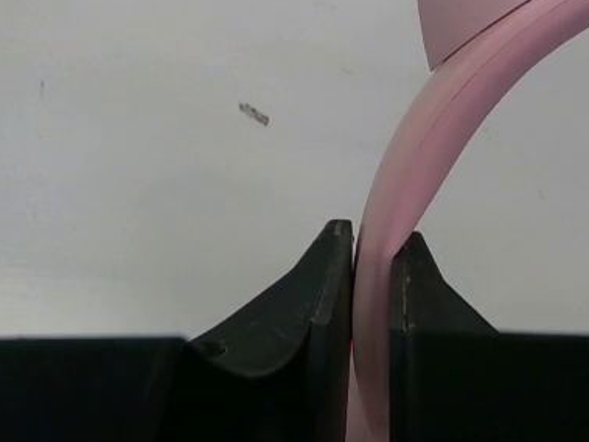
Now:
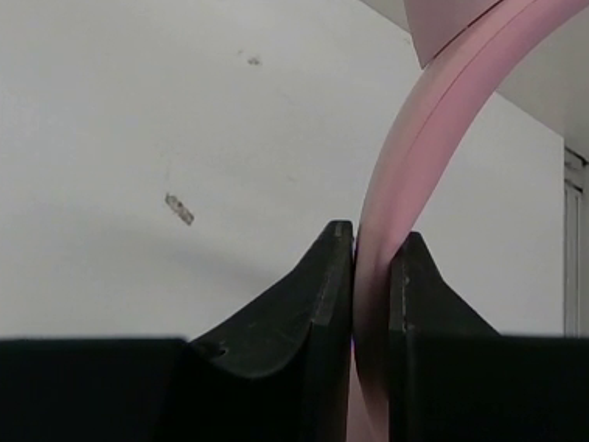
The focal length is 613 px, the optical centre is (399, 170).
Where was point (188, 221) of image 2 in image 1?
[265, 122]
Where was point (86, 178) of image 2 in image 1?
[167, 101]
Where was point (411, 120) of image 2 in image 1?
moved
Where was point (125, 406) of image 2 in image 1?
on the gripper
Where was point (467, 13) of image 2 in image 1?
moved
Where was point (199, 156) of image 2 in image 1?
[259, 68]
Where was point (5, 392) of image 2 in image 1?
on the gripper
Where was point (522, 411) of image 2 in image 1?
on the gripper
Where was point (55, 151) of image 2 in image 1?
[136, 85]
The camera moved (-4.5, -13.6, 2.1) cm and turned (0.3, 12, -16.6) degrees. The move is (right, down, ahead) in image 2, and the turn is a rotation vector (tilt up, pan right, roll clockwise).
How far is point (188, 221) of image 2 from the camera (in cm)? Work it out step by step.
Match in image 1: (265, 122)
Lens distortion: small
With the camera's turn undone = (265, 122) rotated by (-0.3, -12, 16.6) degrees = (145, 64)
Shift in y = 64 - 221 = -157 px
Pixels from centre = 64 - 170 = -106 px
Depth = (focal length * move down - pixels from centre * move ahead) / shift = (613 * (-13.6) - (-106) * 2.1) / (-157) = (-8336.8 - (-222.6)) / (-157) = -8114.2 / (-157) = 51.7 cm
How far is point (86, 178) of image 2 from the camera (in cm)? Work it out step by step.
Match in image 1: (167, 101)
Lens distortion: small
With the camera's turn undone = (167, 101) rotated by (-0.3, -12, 16.6) degrees = (41, 7)
Shift in y = 7 - 178 = -171 px
Pixels from centre = 7 - 170 = -163 px
Depth = (focal length * move down - pixels from centre * move ahead) / shift = (613 * (-13.6) - (-163) * 2.1) / (-171) = (-8336.8 - (-342.3)) / (-171) = -7994.5 / (-171) = 46.8 cm
